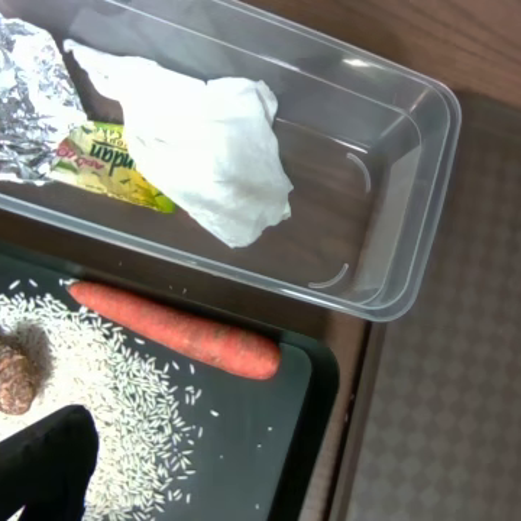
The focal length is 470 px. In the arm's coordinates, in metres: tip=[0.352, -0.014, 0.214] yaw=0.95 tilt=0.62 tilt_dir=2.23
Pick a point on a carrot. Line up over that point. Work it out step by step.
Carrot: pixel (227, 348)
Going straight down, the gripper lands at: (254, 357)
Error right in the image ~ -0.015 m
Error up in the image ~ 0.006 m
Image right, in the arm's axes = (cos(yaw), sin(yaw)) = (cos(0.95), sin(0.95)) = (0.582, 0.813)
Image up, in the arm's axes = (-sin(yaw), cos(yaw)) = (-0.813, 0.582)
Move = error right * image right + error up * image up = -0.015 * (0.582, 0.813) + 0.006 * (-0.813, 0.582) = (-0.014, -0.009) m
New position = tip + move = (0.352, -0.014) + (-0.014, -0.009) = (0.338, -0.023) m
Distance to move = sqrt((-0.014)**2 + (-0.009)**2) = 0.017 m
Lined up before moving (within 0.02 m)? 0.017 < 0.02, so yes
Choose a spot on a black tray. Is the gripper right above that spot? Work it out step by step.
Black tray: pixel (251, 484)
Going straight down, the gripper lands at: (254, 357)
Error right in the image ~ 0.002 m
Error up in the image ~ -0.082 m
Image right, in the arm's axes = (cos(yaw), sin(yaw)) = (cos(0.95), sin(0.95)) = (0.582, 0.813)
Image up, in the arm's axes = (-sin(yaw), cos(yaw)) = (-0.813, 0.582)
Move = error right * image right + error up * image up = 0.002 * (0.582, 0.813) + (-0.082) * (-0.813, 0.582) = (0.068, -0.046) m
New position = tip + move = (0.352, -0.014) + (0.068, -0.046) = (0.420, -0.060) m
Distance to move = sqrt(0.068**2 + (-0.046)**2) = 0.082 m
Lined up (within 0.02 m)? 0.082 >= 0.02, so no
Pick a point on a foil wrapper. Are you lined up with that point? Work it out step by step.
Foil wrapper: pixel (22, 113)
Going straight down, the gripper lands at: (254, 357)
Error right in the image ~ -0.142 m
Error up in the image ~ 0.144 m
Image right, in the arm's axes = (cos(yaw), sin(yaw)) = (cos(0.95), sin(0.95)) = (0.582, 0.813)
Image up, in the arm's axes = (-sin(yaw), cos(yaw)) = (-0.813, 0.582)
Move = error right * image right + error up * image up = -0.142 * (0.582, 0.813) + 0.144 * (-0.813, 0.582) = (-0.200, -0.032) m
New position = tip + move = (0.352, -0.014) + (-0.200, -0.032) = (0.152, -0.046) m
Distance to move = sqrt((-0.200)**2 + (-0.032)**2) = 0.203 m
Lined up (within 0.02 m)? 0.203 >= 0.02, so no
